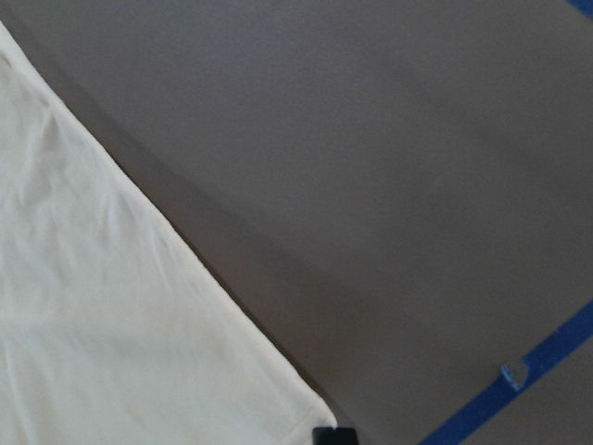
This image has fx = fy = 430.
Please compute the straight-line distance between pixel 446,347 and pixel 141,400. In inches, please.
5.9 in or so.
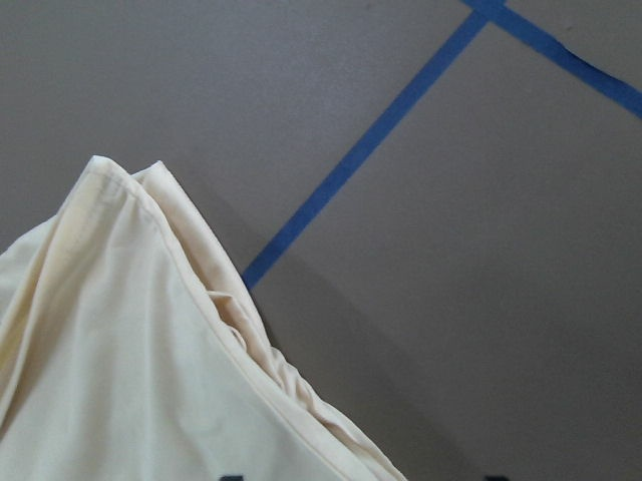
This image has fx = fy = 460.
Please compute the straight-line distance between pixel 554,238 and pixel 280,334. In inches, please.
5.5 in or so.
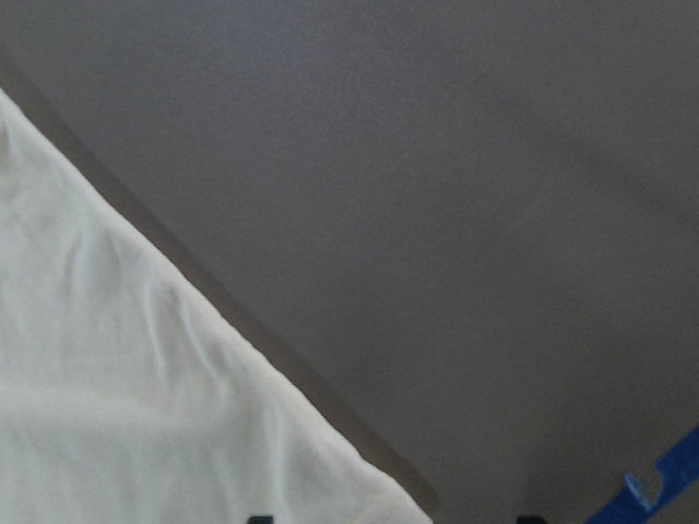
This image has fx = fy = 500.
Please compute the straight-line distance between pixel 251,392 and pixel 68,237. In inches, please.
3.7 in or so.
